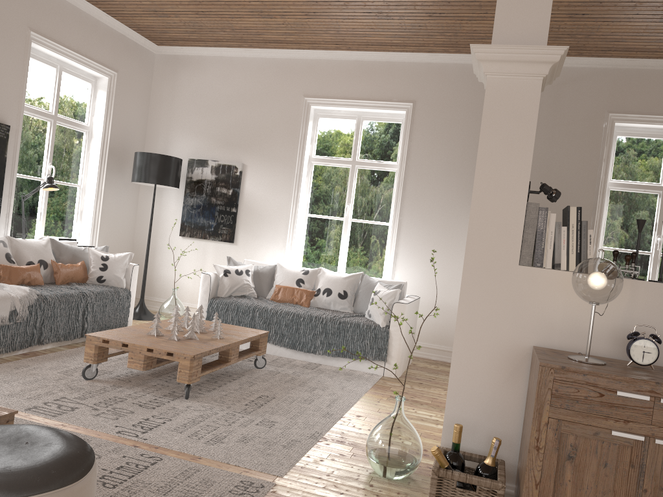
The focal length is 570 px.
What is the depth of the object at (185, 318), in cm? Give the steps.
Endpoints: (189, 307), (182, 326)
Actual size: about 15.3 cm
Size in the image = sqrt((189 - 182)^2 + (326 - 307)^2) = 20 px
Depth = focal length * actual size / size in the image = 570 * 15.3 / 20 = 436.1 cm
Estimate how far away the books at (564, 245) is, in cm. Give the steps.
Endpoints: (564, 226), (563, 270)
Actual size: about 19.0 cm
Size in the image = sqrt((564 - 563)^2 + (270 - 226)^2) = 44 px
Depth = focal length * actual size / size in the image = 570 * 19.0 / 44 = 246.1 cm
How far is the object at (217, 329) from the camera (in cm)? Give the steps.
Endpoints: (219, 319), (213, 338)
Actual size: about 14.6 cm
Size in the image = sqrt((219 - 213)^2 + (338 - 319)^2) = 20 px
Depth = focal length * actual size / size in the image = 570 * 14.6 / 20 = 416.1 cm
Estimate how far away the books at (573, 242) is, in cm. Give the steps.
Endpoints: (573, 206), (572, 271)
Actual size: about 28.3 cm
Size in the image = sqrt((573 - 572)^2 + (271 - 206)^2) = 65 px
Depth = focal length * actual size / size in the image = 570 * 28.3 / 65 = 248.2 cm
